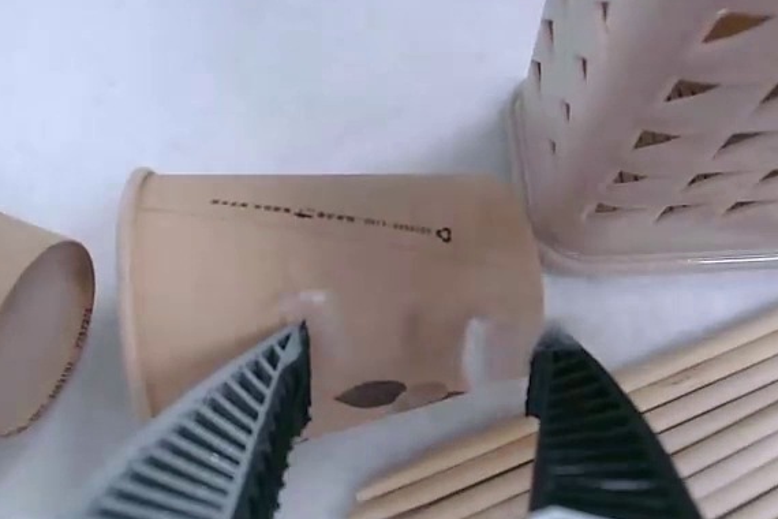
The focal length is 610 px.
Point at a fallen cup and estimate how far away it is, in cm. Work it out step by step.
Pixel: (315, 267)
Opposite edges: (121, 303), (543, 308)
Size in pixels = √((543 − 121)² + (308 − 303)²) = 422 px
Real size ≈ 8.4 cm
Depth = focal length × real size ÷ size in pixels = 610 × 8.4 ÷ 422 = 12.1 cm
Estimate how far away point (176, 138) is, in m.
0.211
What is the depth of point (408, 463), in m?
0.164
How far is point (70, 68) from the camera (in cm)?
22.5
